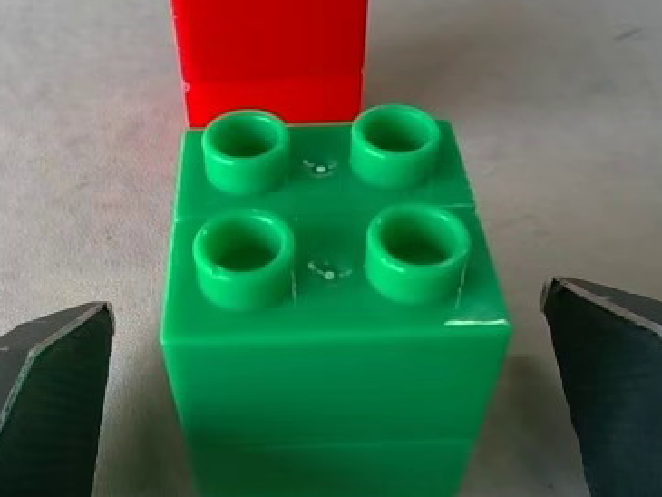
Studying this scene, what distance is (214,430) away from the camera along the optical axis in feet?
0.246

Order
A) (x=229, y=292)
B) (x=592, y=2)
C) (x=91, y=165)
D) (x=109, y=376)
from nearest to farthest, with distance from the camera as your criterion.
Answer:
(x=229, y=292) < (x=109, y=376) < (x=91, y=165) < (x=592, y=2)

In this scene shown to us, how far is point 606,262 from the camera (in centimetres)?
11.6

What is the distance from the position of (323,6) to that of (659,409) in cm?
7.5

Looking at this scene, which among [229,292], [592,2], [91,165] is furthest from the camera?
[592,2]

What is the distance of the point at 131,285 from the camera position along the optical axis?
4.37 inches

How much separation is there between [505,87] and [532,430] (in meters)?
0.079

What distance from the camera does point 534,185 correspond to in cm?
12.9

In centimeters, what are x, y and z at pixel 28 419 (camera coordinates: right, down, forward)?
(-3.1, 1.8, 7.0)

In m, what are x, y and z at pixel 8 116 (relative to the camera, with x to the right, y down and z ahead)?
(-0.066, -0.027, 0.143)

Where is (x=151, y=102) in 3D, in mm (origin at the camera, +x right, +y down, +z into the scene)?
(-37, -30, 146)

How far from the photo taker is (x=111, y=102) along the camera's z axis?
5.74 inches

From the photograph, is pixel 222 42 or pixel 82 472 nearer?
pixel 82 472

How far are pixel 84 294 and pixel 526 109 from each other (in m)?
0.091

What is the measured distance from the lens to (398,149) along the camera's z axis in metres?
0.090

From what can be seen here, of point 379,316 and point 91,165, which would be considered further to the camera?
point 91,165

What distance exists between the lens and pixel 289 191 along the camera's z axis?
0.274 ft

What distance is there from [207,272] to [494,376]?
0.097ft

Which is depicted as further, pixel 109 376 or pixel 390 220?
pixel 109 376

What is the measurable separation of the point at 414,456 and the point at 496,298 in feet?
0.067

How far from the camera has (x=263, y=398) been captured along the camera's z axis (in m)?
0.072

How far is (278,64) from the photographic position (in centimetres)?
12.0

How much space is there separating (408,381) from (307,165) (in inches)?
1.19
